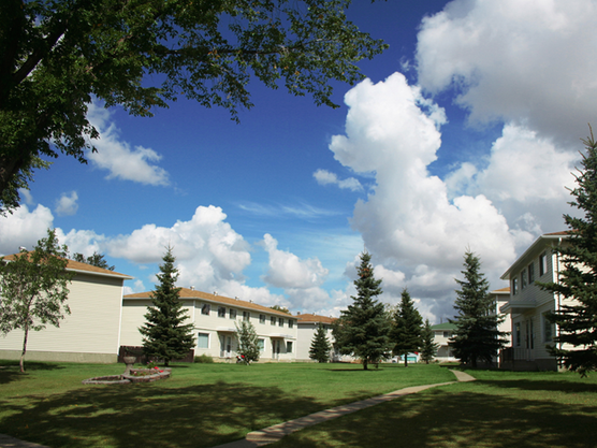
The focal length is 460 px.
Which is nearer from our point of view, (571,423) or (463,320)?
(571,423)

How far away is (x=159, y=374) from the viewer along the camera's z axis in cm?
1857

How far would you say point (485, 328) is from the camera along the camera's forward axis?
1192 inches

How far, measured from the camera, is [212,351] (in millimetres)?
45291

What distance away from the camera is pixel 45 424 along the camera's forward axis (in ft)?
29.1

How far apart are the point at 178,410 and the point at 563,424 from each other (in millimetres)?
7697

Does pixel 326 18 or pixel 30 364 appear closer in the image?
pixel 326 18

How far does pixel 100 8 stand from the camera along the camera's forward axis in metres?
7.62

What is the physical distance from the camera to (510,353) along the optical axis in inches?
1185

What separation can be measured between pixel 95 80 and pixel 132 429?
247 inches

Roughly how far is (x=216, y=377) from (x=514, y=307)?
18.0 m

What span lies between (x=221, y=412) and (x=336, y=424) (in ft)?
10.2

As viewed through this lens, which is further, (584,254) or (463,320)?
(463,320)

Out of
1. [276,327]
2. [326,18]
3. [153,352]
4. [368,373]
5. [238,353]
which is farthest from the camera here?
[276,327]

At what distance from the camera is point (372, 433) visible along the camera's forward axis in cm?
753

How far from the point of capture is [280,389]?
14.9 m

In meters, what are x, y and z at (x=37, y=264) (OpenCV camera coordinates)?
(-12.08, 1.89, 21.71)

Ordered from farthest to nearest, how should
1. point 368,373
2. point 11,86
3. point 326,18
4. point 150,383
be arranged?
point 368,373 > point 150,383 > point 326,18 > point 11,86

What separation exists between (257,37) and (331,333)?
2528 inches

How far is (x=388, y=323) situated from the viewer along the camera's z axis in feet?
97.9

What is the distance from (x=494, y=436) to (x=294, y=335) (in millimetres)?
55861

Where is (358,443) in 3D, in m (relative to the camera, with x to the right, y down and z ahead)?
(0.90, 3.31, 6.90)

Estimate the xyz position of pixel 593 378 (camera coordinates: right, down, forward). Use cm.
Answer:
(998, 524, 1516)
